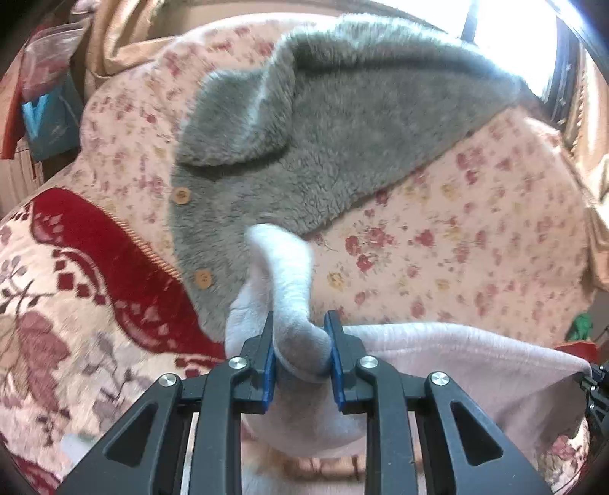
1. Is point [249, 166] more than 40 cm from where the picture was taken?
Nope.
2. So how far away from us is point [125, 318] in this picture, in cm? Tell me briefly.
The depth of point [125, 318] is 26.4 cm.
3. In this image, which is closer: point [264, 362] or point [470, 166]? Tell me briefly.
Looking at point [264, 362] and point [470, 166], what sits nearer the lens is point [264, 362].
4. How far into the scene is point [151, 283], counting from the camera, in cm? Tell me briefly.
The distance between the lens and point [151, 283] is 30.4 cm.
